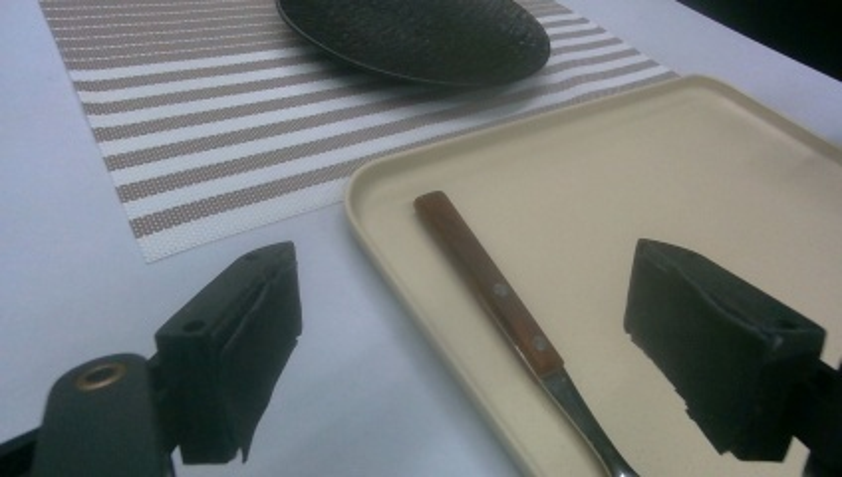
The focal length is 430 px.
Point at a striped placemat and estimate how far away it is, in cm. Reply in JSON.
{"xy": [237, 124], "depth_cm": 23.8}
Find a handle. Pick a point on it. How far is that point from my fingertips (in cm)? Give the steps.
Where the fingertips would meet: pixel (457, 267), depth ≈ 11.4 cm
Handle: pixel (489, 285), depth ≈ 18.5 cm
Forward = object depth − fingertip depth = 18.5 − 11.4 = 7.1 cm
Right of the fingertips ≈ 2.0 cm
Down from the fingertips ≈ 1.2 cm
Straight-line distance = √(forward² + right² + down²) = √(7.1² + 2.0² + 1.2²) = 7.5 cm
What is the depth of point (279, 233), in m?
0.195
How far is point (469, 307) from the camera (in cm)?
18.5
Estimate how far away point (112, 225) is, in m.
0.181
